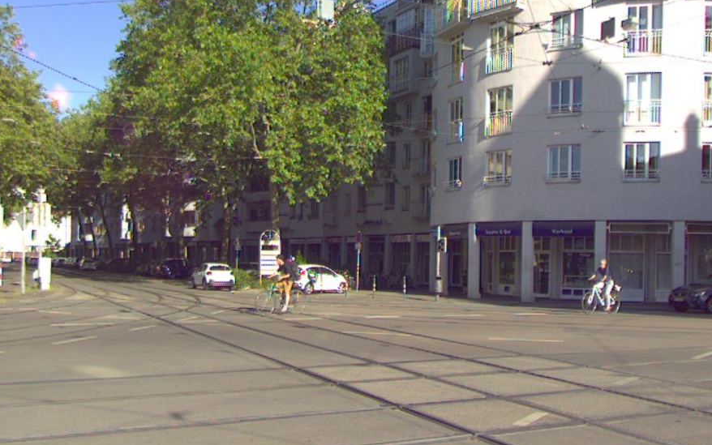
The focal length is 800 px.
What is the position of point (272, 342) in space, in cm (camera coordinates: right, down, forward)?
(-171, 234, 1604)

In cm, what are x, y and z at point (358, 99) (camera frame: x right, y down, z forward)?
(8, -585, 3999)

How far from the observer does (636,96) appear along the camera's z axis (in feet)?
113

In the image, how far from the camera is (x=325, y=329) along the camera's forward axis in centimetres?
1857

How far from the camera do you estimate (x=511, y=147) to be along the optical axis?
119 ft

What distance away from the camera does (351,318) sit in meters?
21.2

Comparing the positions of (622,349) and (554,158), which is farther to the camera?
(554,158)

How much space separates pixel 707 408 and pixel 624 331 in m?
9.21

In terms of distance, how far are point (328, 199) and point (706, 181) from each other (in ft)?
113

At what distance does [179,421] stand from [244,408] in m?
0.93

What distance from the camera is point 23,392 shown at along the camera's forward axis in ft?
33.4

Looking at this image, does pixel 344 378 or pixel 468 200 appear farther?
pixel 468 200

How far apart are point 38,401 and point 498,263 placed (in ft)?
112

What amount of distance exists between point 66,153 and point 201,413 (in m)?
65.0

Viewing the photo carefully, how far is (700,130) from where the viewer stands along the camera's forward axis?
34.3 meters

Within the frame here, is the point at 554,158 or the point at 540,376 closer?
the point at 540,376

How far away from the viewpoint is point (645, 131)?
112 ft

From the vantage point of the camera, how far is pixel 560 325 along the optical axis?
19.9 m

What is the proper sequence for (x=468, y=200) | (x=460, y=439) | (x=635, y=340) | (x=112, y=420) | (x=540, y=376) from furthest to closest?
(x=468, y=200) → (x=635, y=340) → (x=540, y=376) → (x=112, y=420) → (x=460, y=439)

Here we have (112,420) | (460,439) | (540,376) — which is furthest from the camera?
(540,376)

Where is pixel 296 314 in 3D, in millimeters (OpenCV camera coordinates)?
(-1710, 2520, 22474)

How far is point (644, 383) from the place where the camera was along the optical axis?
1141 cm

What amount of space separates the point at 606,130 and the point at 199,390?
27.7 metres
